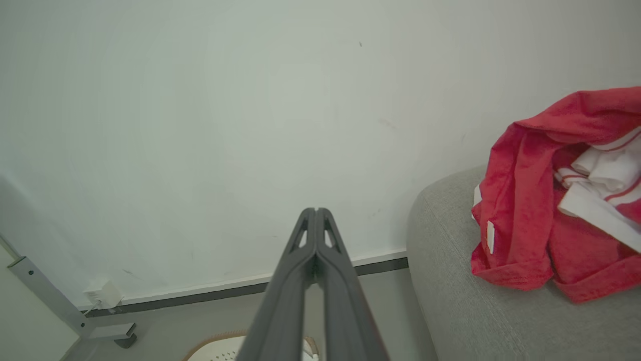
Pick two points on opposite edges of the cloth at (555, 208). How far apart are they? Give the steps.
Physical span: about 16.9 cm
Endpoints: (555, 103), (555, 284)
Span in the image = 284 - 103 = 181 px
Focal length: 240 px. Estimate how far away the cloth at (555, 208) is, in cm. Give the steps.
Distance = focal length * physical span / span in the image = 240 * 16.9 / 181 = 22.4 cm
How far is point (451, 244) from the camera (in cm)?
33.5
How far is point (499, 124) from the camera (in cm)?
52.9
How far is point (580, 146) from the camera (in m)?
0.231
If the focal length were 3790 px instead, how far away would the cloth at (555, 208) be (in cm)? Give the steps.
Distance = focal length * physical span / span in the image = 3790 * 16.9 / 181 = 353.9 cm
